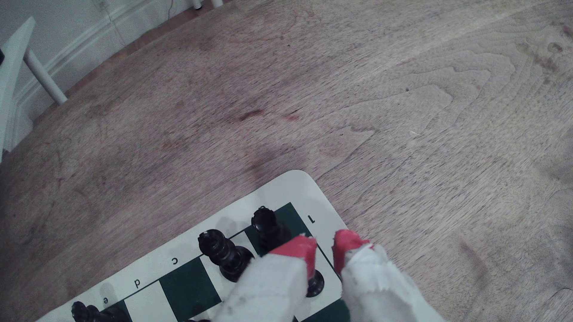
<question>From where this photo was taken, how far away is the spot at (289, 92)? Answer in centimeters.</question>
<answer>30.9 centimeters</answer>
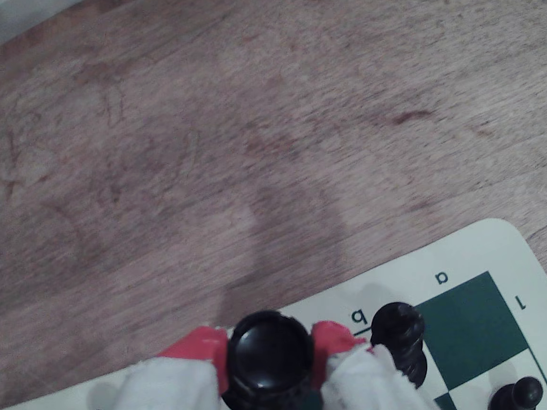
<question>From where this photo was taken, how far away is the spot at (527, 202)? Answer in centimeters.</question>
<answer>23.7 centimeters</answer>
